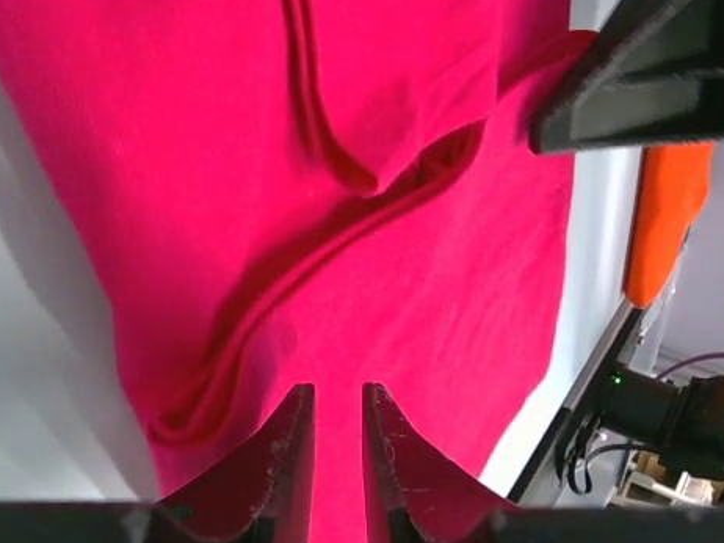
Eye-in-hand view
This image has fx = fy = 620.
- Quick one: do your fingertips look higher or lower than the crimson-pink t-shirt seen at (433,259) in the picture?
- Lower.
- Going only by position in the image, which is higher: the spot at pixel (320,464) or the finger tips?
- The finger tips.
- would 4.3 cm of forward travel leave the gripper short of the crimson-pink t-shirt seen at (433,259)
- Yep.
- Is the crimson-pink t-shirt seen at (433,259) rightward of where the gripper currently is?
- Yep.
